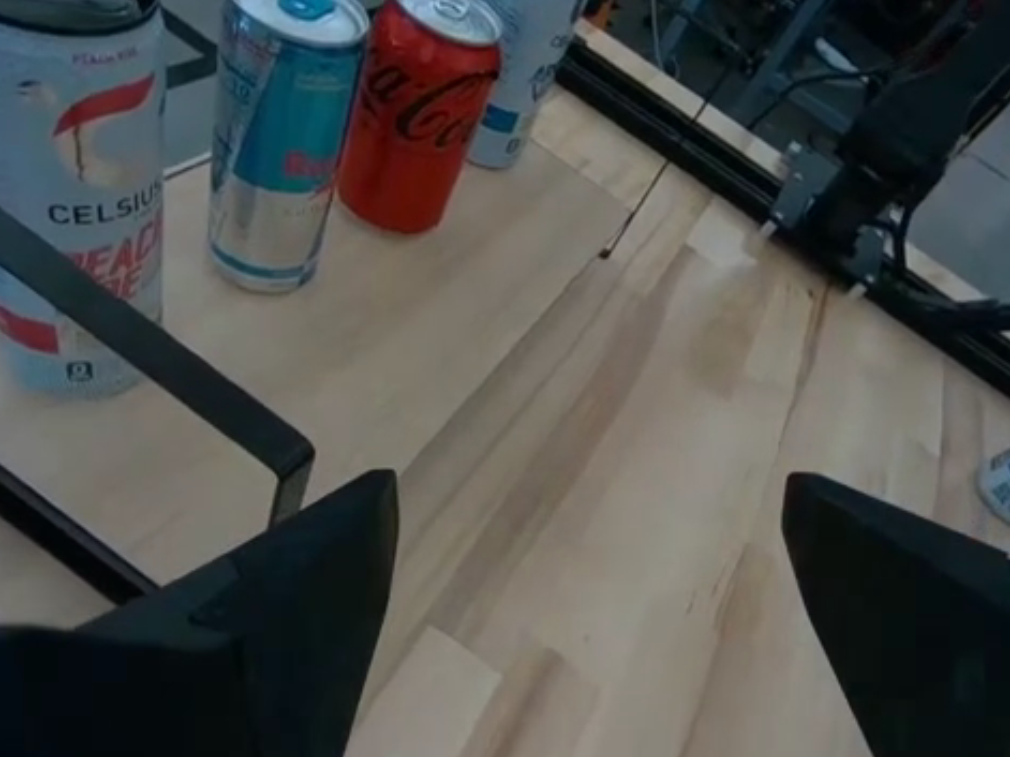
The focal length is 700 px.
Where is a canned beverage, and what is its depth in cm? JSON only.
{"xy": [292, 35], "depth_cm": 24.6}
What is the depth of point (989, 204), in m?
3.46
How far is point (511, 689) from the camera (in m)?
0.32
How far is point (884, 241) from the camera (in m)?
0.70
